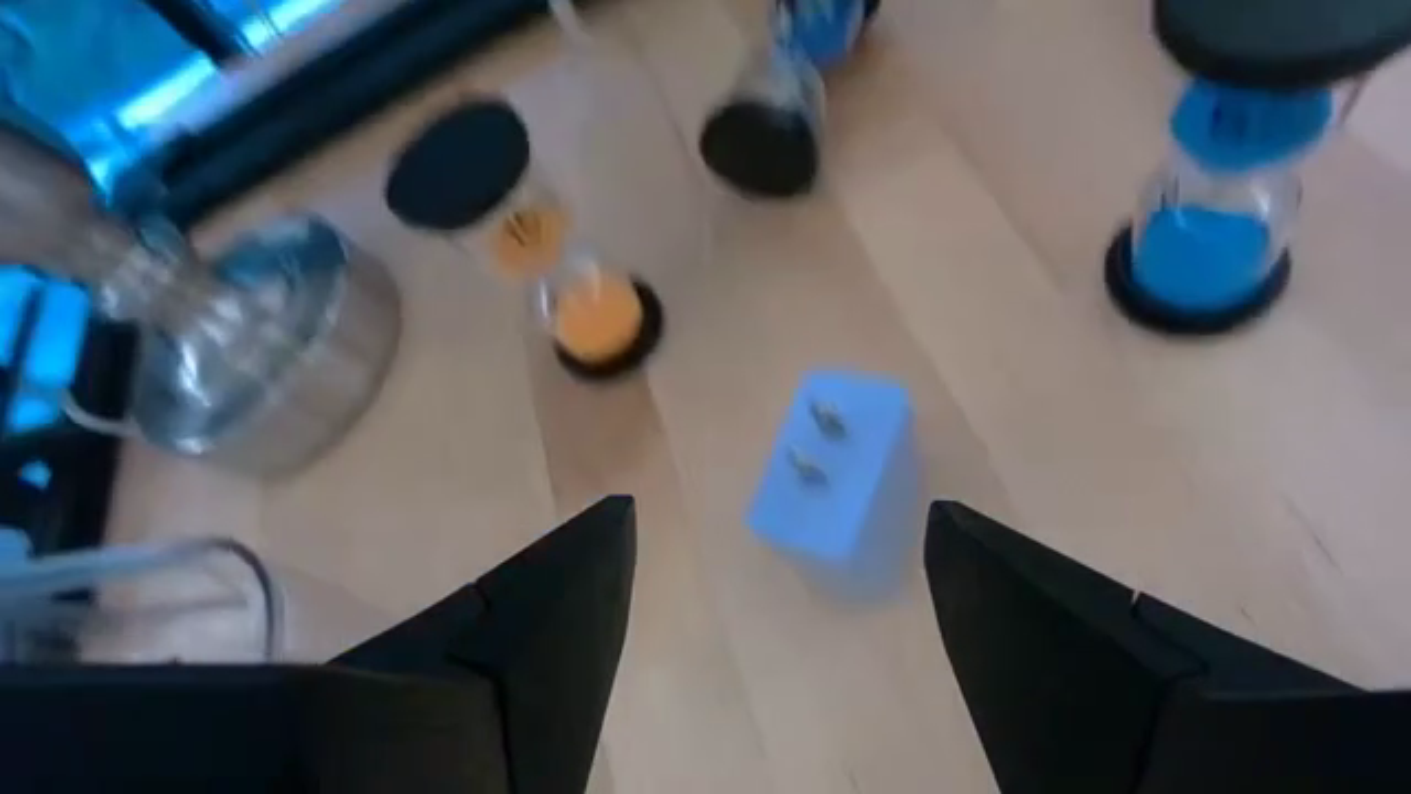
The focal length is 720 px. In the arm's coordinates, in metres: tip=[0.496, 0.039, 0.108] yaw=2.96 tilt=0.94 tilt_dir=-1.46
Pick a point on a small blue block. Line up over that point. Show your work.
Small blue block: at (834, 510)
Spot straight below the gripper: (897, 661)
Gap right in the image ≈ -0.002 m
Gap up in the image ≈ 0.023 m
Image right, in the arm's axes = (cos(yaw), sin(yaw)) = (cos(2.96), sin(2.96)) = (-0.984, 0.181)
Image up, in the arm's axes = (-sin(yaw), cos(yaw)) = (-0.181, -0.984)
Move = gap right × image right + gap up × image up = -0.002 × (-0.984, 0.181) + 0.023 × (-0.181, -0.984) = (-0.002, -0.023) m
Target = tip + move = (0.496, 0.039) + (-0.002, -0.023) = (0.494, 0.016) m
Length of the move = √((-0.002)² + (-0.023)²) = 0.023 m
Already lined up (within 0.02 m)? 0.023 ≥ 0.02, so no
